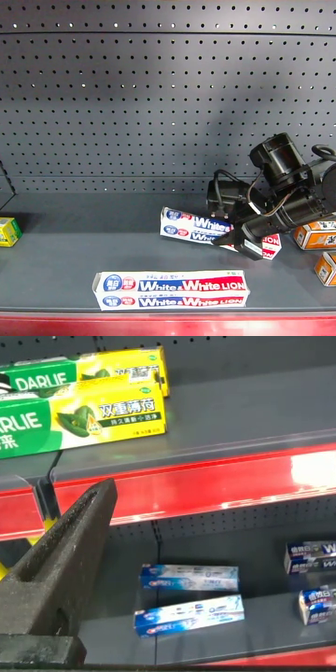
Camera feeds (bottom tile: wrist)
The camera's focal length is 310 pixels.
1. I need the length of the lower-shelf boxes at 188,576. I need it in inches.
about 7.6 in
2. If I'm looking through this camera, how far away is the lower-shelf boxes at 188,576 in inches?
about 23.4 in
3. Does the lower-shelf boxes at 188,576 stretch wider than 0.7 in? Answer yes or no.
yes
